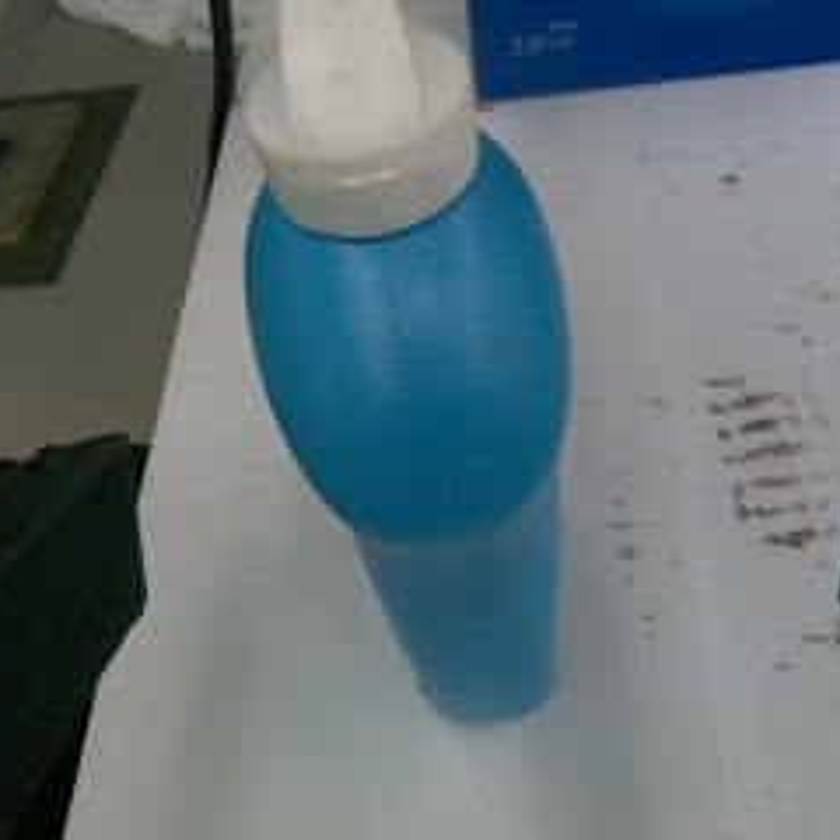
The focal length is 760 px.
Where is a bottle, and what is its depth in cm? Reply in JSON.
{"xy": [400, 264], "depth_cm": 10.7}
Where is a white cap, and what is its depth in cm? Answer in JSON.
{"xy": [358, 106], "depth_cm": 9.7}
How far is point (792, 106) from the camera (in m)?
0.37
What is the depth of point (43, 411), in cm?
118.5
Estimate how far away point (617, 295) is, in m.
0.32
